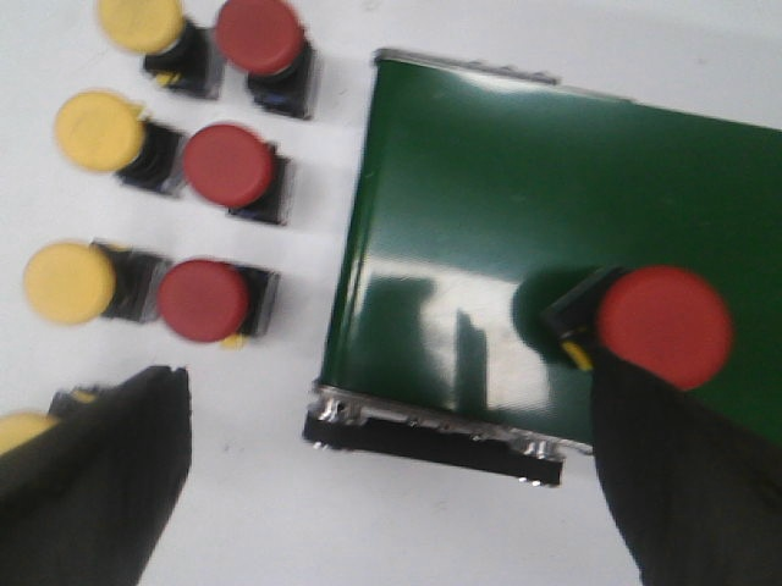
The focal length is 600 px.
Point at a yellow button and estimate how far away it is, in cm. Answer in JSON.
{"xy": [69, 275], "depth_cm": 26.0}
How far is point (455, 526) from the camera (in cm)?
32.2
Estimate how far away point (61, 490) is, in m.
0.074
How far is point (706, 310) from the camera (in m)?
0.201
